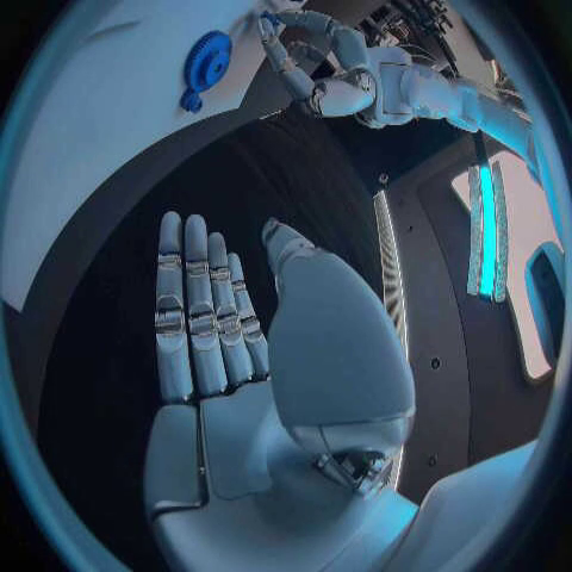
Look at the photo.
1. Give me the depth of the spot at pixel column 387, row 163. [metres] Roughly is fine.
2.1
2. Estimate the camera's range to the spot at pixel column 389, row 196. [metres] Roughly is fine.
2.3
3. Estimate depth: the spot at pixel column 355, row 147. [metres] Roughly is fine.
2.1
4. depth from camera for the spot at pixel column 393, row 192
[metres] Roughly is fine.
2.2
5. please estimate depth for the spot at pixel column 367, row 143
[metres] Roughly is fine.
2.0
